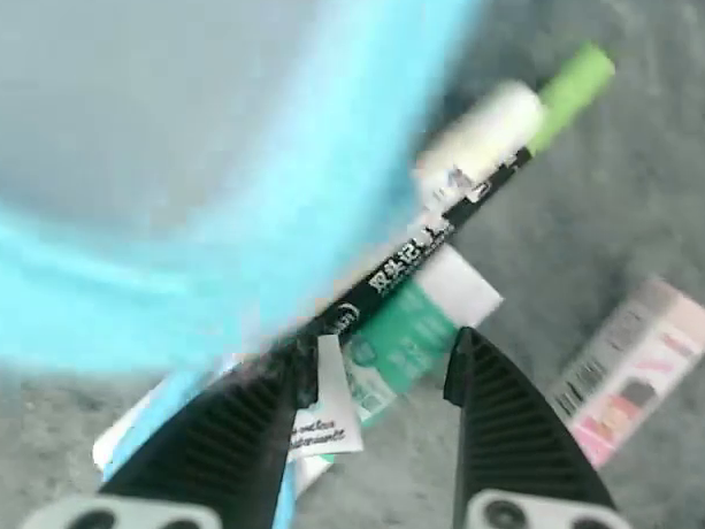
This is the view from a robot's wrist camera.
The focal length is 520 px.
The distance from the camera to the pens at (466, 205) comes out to 12.4 cm.
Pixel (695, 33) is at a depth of 11.8 cm.
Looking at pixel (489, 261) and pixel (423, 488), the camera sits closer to pixel (489, 261).
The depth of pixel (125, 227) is 13.1 cm.
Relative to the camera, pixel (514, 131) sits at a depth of 11.7 cm.
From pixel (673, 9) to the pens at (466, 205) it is 6.4 cm.
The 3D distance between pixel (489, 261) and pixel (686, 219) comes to 5.1 cm.
